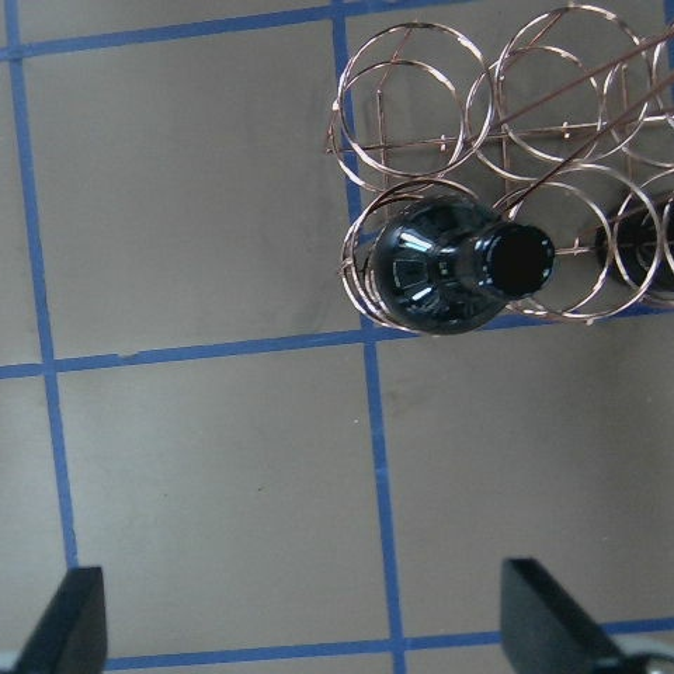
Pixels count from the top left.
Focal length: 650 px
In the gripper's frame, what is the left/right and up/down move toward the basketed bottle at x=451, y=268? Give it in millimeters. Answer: Right 74 millimeters, up 77 millimeters
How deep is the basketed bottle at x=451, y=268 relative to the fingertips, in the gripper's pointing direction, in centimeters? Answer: 12.5 centimeters
